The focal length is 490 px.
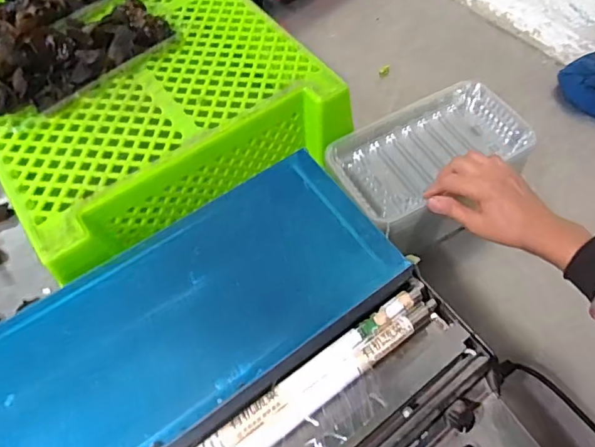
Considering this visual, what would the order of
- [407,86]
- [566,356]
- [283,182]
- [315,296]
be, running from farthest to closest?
[407,86]
[566,356]
[283,182]
[315,296]

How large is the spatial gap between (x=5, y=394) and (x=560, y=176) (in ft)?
2.199

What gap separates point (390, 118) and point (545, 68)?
1.260 feet

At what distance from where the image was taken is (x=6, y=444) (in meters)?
0.398

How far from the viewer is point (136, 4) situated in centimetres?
62.8

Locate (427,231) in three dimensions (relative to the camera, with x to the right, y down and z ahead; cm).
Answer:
(17.0, 0.9, 61.9)

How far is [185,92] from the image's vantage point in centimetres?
57.3

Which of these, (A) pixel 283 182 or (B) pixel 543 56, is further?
(B) pixel 543 56

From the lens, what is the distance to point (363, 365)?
39.5cm

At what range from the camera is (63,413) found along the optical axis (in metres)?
0.405

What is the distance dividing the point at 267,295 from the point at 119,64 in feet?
1.127

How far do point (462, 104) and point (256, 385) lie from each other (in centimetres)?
43.1

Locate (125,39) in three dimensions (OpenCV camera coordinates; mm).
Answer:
(-201, -218, 576)

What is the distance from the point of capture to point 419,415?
1.225 ft

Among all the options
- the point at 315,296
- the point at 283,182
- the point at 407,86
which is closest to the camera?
the point at 315,296

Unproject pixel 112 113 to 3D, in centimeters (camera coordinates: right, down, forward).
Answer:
(-20.8, -12.7, 56.2)

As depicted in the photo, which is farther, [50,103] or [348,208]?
[50,103]

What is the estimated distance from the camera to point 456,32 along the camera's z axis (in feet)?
2.781

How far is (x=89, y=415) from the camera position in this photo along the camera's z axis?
40.1cm

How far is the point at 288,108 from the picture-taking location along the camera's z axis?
0.568 meters

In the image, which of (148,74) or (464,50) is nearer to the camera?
(148,74)

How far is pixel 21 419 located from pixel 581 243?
1.603ft

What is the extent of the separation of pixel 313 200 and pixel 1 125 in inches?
14.21
